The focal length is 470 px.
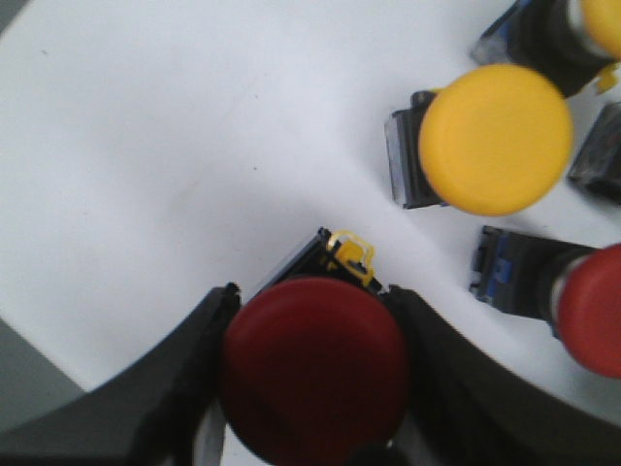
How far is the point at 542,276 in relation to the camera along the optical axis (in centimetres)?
15.3

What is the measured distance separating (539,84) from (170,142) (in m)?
0.136

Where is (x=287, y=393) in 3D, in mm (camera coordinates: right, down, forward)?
(-5, 36, 95)

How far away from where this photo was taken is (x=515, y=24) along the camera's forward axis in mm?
163

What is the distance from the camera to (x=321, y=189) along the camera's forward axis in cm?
19.7

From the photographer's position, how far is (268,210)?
197mm

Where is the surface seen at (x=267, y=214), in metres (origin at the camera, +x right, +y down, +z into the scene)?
(-0.018, 0.001, 0.197)

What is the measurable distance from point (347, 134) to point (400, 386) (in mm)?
119

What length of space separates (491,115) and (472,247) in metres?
0.092

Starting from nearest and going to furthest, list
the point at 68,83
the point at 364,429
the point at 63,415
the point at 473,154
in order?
the point at 63,415 < the point at 364,429 < the point at 473,154 < the point at 68,83

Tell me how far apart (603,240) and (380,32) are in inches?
4.97

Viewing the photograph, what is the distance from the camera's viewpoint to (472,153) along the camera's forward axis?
0.397 ft

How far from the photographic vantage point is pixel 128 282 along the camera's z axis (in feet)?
0.650

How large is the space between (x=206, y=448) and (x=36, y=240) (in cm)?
14.2

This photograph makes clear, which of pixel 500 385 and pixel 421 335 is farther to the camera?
pixel 421 335

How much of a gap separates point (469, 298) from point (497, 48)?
10.0 centimetres

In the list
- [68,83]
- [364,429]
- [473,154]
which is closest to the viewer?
[364,429]

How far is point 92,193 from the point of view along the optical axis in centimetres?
19.5

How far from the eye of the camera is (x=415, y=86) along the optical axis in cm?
19.4

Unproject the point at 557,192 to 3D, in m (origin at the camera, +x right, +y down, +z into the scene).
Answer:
(0.102, -0.008, 0.199)

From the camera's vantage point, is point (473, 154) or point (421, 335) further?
point (473, 154)

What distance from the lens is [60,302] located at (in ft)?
0.650

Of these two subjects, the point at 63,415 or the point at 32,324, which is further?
the point at 32,324
